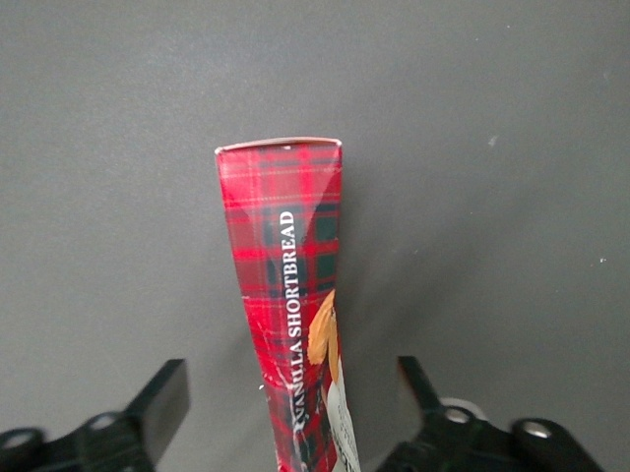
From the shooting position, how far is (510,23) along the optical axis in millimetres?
228

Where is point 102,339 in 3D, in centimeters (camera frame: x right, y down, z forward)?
(-13.0, 6.0, 22.9)

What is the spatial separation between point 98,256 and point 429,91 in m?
0.219

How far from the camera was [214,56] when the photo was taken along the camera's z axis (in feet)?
0.699

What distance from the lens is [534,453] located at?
0.089 meters

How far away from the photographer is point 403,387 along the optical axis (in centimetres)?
13.7

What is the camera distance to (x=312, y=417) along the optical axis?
0.128 metres

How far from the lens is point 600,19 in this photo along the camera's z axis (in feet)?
0.765

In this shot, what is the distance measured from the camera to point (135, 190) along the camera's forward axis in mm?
219

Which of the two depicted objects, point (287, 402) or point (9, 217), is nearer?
point (287, 402)

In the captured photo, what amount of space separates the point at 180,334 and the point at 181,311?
0.015 meters

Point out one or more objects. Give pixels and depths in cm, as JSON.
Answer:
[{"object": "box", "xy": [285, 255], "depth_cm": 11.7}]

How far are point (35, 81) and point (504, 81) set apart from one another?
0.268 metres

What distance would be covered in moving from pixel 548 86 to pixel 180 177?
23.2cm

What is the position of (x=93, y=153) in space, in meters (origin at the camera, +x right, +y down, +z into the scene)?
(-0.127, -0.049, 0.214)

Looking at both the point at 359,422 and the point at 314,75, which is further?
the point at 359,422

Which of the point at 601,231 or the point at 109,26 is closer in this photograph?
the point at 109,26

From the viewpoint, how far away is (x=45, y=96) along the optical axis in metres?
0.207
